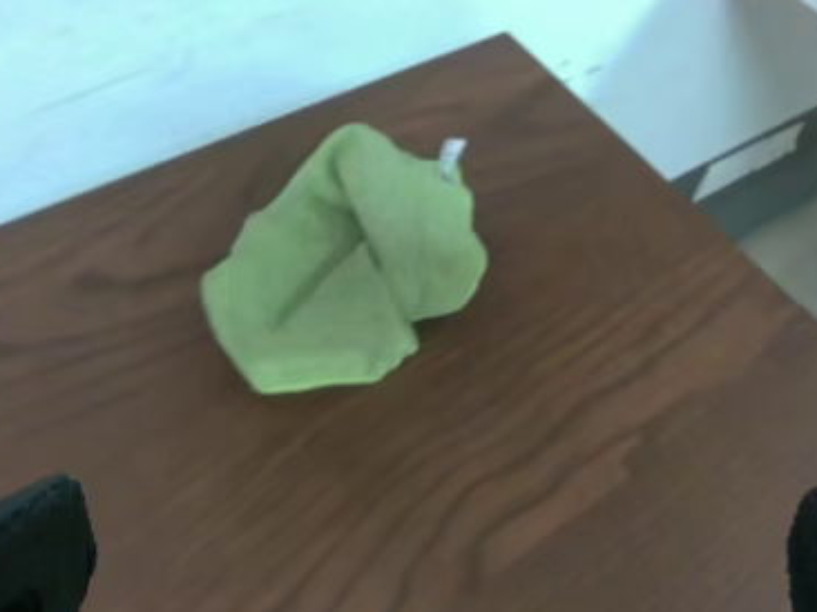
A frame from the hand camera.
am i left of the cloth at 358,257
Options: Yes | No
No
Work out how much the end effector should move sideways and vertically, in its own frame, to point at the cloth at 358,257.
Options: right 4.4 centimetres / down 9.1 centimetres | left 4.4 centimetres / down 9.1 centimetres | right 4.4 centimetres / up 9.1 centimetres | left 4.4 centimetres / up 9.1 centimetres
left 4.4 centimetres / down 9.1 centimetres
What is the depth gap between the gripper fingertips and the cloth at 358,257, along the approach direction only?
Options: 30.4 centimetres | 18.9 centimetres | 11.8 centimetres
30.4 centimetres
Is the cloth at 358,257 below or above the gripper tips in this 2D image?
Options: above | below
above
